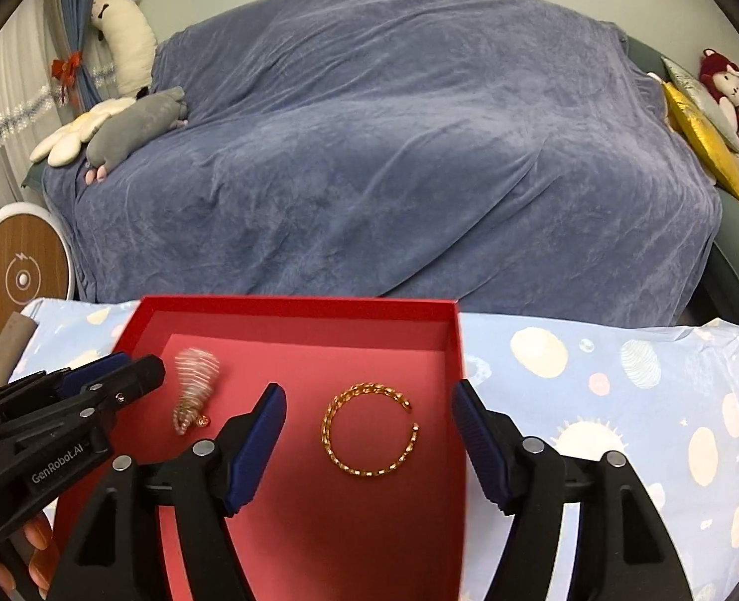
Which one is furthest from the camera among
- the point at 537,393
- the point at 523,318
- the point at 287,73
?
the point at 287,73

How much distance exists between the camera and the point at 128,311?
255 millimetres

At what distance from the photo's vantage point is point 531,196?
1.731 ft

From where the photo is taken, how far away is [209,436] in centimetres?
17.3

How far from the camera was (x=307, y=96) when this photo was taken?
756 millimetres

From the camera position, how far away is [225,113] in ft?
2.655

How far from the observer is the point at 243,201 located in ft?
2.012

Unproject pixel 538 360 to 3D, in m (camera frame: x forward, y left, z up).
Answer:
(0.198, -0.124, -0.043)

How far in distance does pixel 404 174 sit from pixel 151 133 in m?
0.920

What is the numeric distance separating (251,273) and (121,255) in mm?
500

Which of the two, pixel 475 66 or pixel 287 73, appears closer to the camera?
pixel 475 66

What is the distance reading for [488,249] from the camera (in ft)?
1.954

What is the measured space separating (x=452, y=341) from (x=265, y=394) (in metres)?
0.110

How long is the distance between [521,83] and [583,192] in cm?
45.6

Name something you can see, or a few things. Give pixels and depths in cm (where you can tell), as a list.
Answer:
- blue-grey throw (392, 155): 53.6 cm
- gold chain bangle (369, 429)
- shallow red box (296, 307): 19.0 cm

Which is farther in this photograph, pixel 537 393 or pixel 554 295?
pixel 554 295

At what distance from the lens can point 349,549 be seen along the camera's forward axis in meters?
0.124

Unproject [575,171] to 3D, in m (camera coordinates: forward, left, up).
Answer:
(0.486, -0.425, 0.266)
